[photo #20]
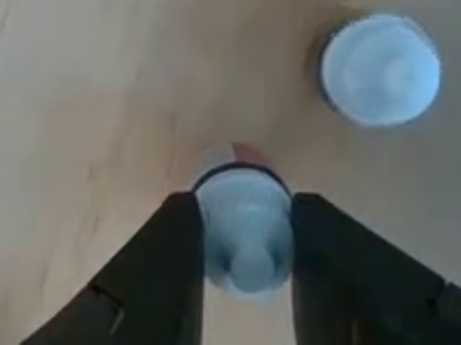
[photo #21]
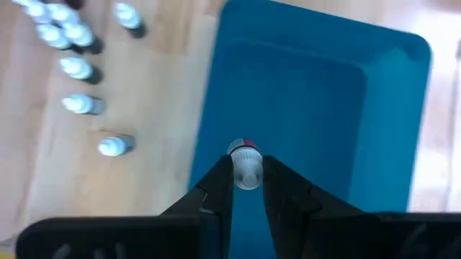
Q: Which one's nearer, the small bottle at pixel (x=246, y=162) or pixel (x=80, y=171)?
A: small bottle at pixel (x=246, y=162)
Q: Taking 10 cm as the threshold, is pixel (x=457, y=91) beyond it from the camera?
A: yes
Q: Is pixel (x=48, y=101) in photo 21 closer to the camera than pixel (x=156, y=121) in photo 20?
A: no
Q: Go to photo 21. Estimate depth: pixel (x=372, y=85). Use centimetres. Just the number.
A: 25.4
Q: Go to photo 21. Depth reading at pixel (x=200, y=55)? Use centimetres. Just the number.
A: 25.1
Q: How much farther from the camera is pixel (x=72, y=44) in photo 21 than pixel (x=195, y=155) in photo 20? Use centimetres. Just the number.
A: 7.2
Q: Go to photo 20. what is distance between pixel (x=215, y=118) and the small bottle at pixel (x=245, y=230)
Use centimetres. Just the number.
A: 4.6
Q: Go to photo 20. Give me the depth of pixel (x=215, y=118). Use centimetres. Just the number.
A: 14.8
